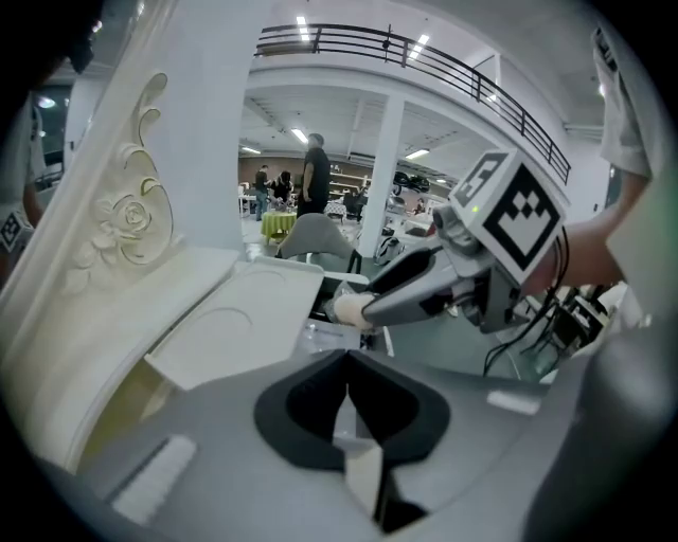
Prompt: How far is the sponge @ <344, 308> from where the picture was taken in mm?
Response: 182 millimetres

Prompt: From where this photo was taken, how far away is the spot at pixel <269, 220> in mm?
Response: 2720 millimetres

Prompt: I need to know which is nearer the camera, the spot at pixel <441, 310> or the spot at pixel <299, 335>.
Response: the spot at pixel <441, 310>

